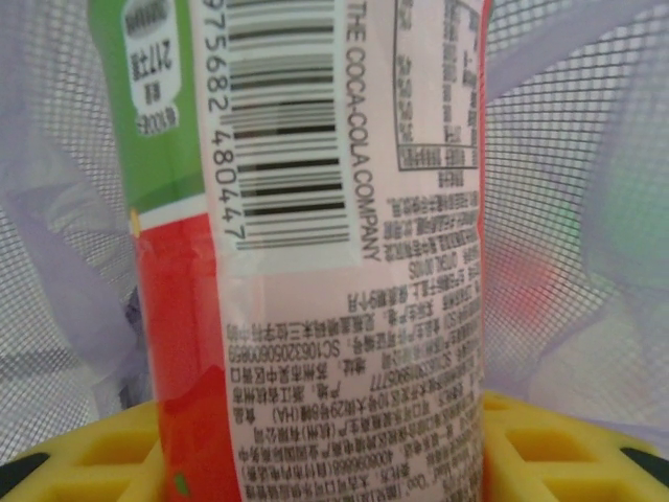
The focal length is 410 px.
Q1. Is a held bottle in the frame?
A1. yes

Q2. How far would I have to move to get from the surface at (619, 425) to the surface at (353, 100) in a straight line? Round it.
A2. 0.16 metres

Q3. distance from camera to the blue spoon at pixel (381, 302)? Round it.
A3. not found

